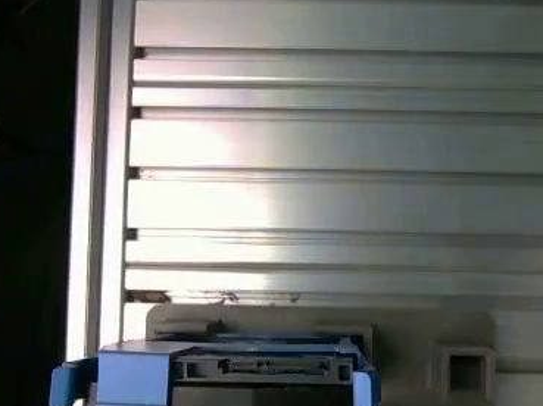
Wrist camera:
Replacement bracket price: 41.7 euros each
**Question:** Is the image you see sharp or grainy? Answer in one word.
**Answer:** Grainy

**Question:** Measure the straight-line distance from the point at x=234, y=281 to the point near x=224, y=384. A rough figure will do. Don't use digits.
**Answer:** Six inches

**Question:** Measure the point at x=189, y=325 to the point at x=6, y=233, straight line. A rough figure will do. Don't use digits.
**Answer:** Forty-two inches

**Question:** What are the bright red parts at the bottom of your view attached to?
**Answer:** Those parts are blue, not red.

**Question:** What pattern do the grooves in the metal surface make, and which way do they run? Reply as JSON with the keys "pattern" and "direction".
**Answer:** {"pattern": "parallel stripes", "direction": "horizontal"}

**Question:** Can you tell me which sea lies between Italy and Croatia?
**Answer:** The Adriatic Sea lies between Italy and Croatia.

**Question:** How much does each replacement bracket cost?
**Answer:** Each replacement bracket costs 41.7 euros.

